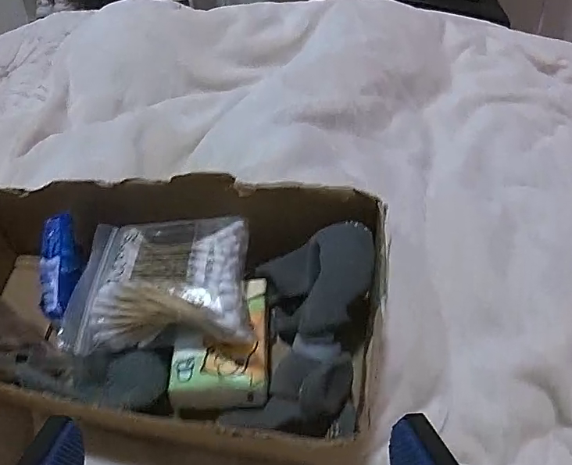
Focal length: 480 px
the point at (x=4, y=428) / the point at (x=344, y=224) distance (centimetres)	23.1
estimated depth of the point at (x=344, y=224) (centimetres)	23.0
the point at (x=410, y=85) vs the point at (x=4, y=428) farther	point at (x=410, y=85)
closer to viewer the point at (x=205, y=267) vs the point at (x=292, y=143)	point at (x=205, y=267)
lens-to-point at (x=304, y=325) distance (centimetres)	21.3
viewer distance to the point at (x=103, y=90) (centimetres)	53.5
